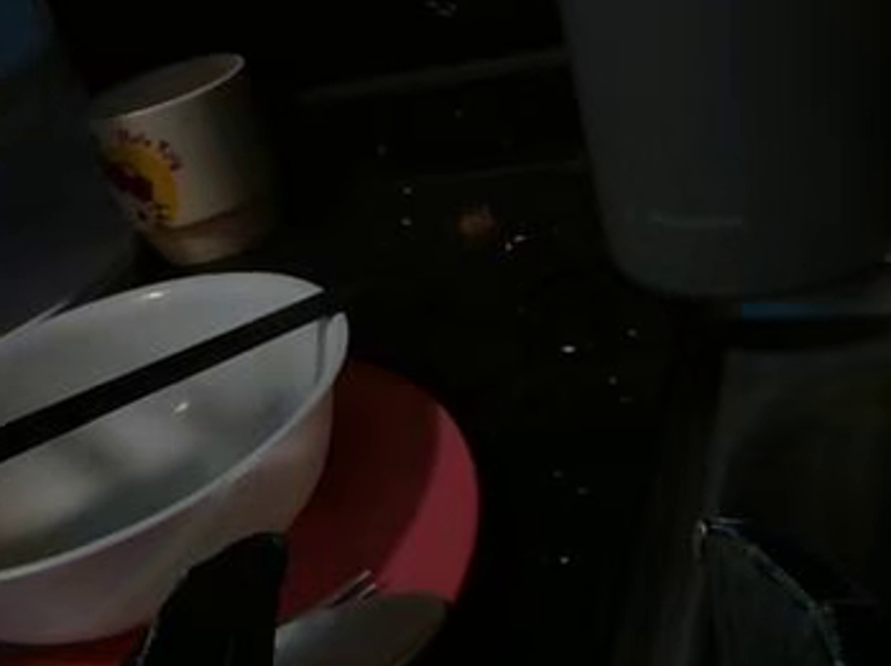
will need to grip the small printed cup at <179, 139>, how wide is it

About 3.0 inches

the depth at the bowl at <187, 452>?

About 13.1 inches

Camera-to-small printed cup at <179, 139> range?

About 18.3 inches

